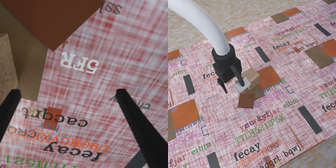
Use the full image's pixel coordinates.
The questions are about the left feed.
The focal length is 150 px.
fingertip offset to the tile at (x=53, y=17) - Left by 0.5 in, up by 1.7 in and forward by 2.3 in.
